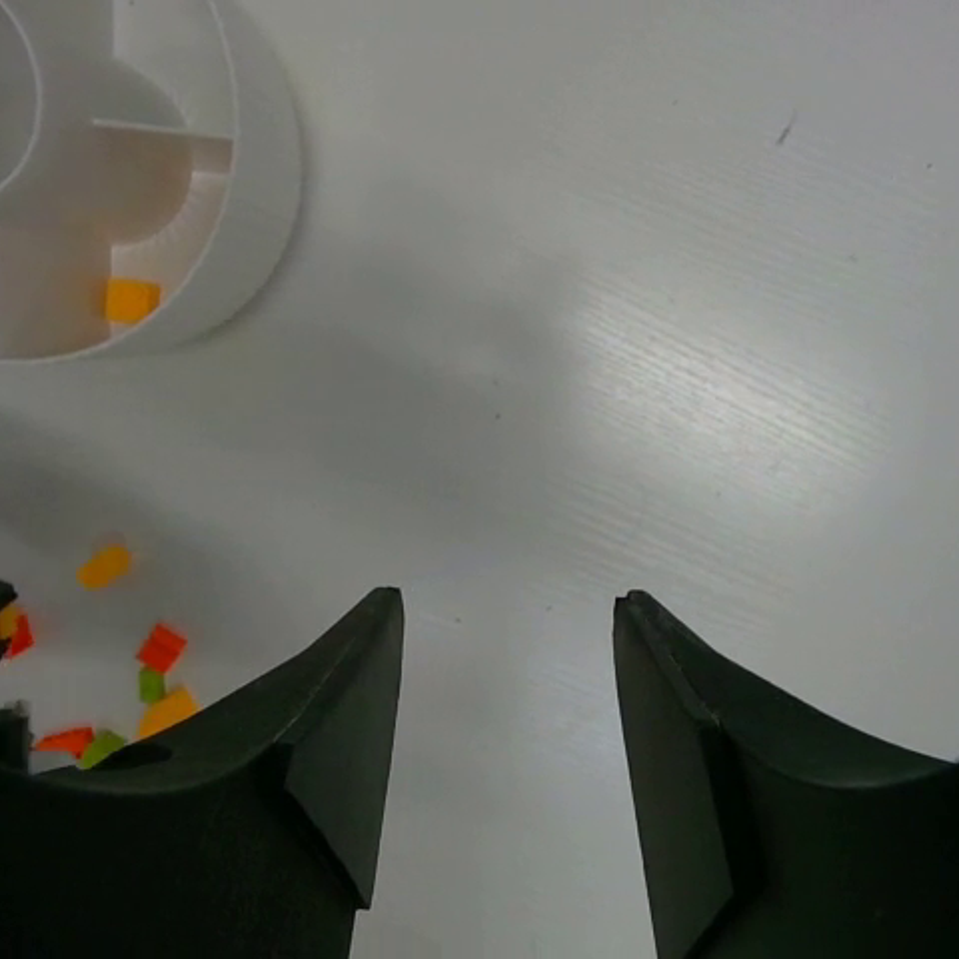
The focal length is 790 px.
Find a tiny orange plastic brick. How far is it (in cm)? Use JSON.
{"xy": [104, 568], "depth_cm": 35.1}
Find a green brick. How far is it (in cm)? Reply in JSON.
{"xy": [150, 680], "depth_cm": 35.8}
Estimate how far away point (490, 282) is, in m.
0.326
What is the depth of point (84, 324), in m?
0.287
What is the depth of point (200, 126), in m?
0.299
